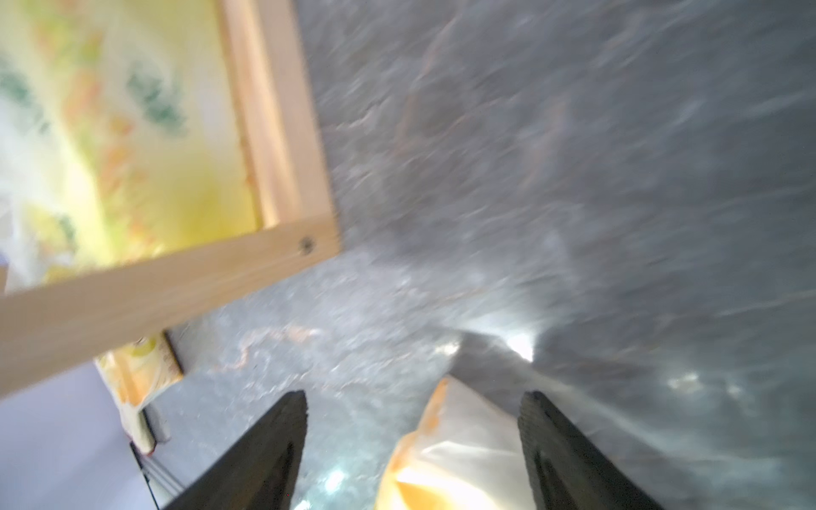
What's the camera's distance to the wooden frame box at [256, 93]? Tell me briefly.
11.2 cm or so.
